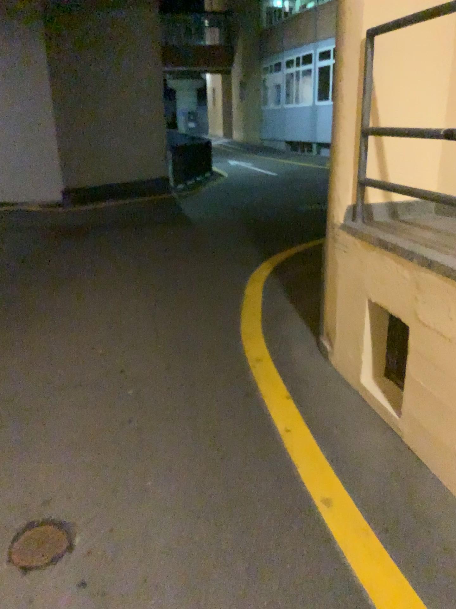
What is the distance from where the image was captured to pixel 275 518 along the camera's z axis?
1960mm

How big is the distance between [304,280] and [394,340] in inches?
83.7

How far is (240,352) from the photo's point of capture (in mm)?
3361

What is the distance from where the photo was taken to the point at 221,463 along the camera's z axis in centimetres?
229

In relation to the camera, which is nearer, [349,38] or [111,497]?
[111,497]

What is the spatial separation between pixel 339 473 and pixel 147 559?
2.88ft

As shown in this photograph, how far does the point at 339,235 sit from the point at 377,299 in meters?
0.51

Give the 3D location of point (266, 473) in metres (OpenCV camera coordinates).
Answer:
(0.17, 0.76, 2.21)

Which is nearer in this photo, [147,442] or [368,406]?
[147,442]

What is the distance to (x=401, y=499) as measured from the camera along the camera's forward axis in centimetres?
204

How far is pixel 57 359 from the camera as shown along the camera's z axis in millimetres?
3295

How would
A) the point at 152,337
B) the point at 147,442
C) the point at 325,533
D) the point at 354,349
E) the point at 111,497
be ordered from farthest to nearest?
the point at 152,337, the point at 354,349, the point at 147,442, the point at 111,497, the point at 325,533

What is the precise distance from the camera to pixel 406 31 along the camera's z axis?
261cm

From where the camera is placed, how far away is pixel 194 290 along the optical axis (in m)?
4.52

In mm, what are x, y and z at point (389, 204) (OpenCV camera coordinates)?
(892, -511, 2811)

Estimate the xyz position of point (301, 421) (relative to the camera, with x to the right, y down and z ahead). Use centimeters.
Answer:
(38, 62, 259)

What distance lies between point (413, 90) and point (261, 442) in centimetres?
198

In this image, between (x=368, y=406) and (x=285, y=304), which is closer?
(x=368, y=406)

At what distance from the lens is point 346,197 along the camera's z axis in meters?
2.83

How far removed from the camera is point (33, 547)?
1.86m

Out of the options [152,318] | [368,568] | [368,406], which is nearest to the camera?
[368,568]

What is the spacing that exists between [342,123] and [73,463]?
2.17 meters

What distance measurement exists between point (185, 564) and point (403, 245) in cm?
156
